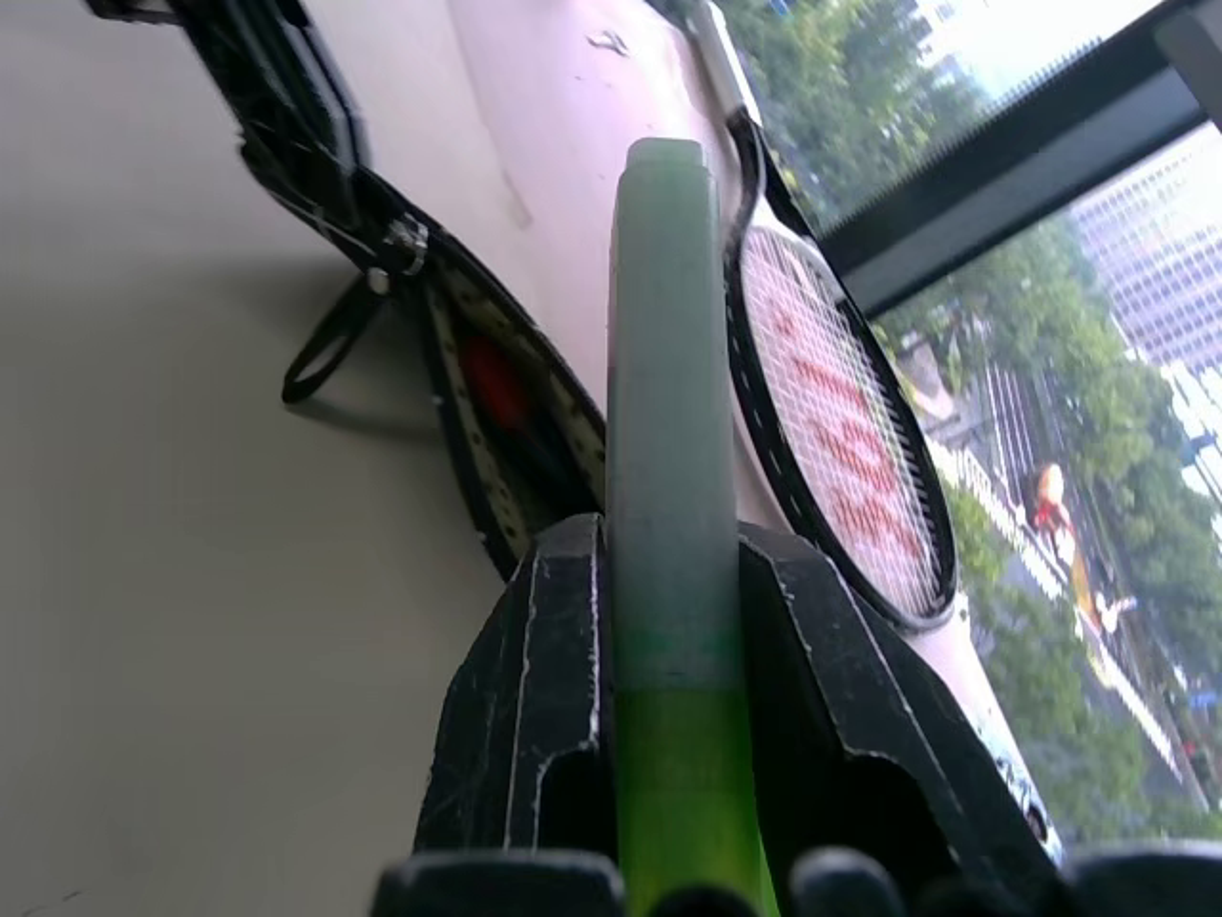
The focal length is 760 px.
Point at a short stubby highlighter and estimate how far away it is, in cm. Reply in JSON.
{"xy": [671, 480], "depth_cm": 8.9}
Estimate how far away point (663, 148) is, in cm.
11.4
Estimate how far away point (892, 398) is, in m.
0.562
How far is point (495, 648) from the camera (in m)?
0.068
